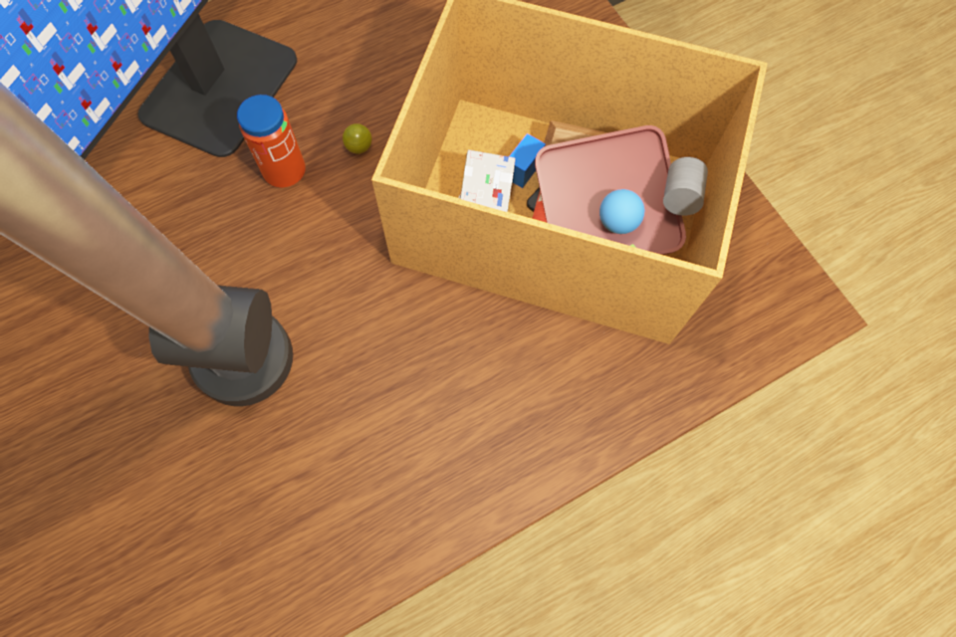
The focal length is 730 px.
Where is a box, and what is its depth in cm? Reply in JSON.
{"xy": [487, 179], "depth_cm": 98.8}
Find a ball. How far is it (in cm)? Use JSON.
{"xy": [357, 138], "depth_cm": 105.4}
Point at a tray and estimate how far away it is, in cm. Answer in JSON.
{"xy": [604, 172], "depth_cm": 96.4}
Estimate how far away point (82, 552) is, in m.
0.89
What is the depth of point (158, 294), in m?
0.65
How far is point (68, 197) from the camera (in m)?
0.49
